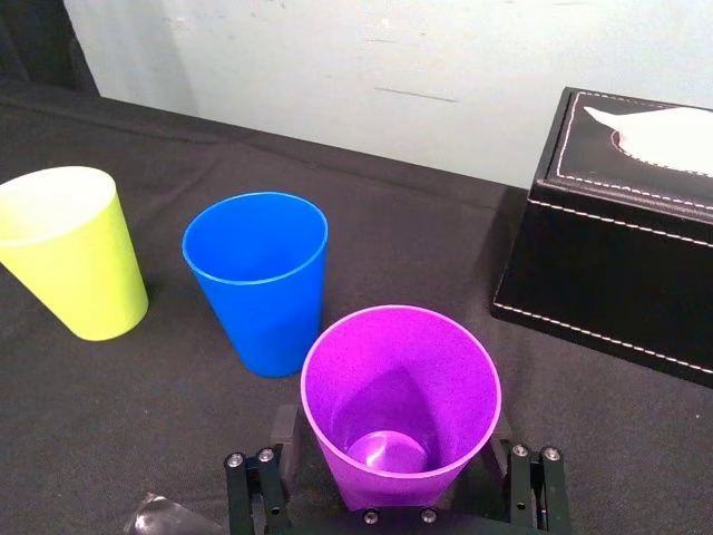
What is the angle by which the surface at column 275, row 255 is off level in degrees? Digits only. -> 86
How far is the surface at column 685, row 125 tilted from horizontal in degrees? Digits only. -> 17
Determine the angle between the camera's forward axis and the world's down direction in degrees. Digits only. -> 47
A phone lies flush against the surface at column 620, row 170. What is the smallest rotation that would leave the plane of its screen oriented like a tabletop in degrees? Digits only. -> 1
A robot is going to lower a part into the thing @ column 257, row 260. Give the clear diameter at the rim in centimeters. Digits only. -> 6.0
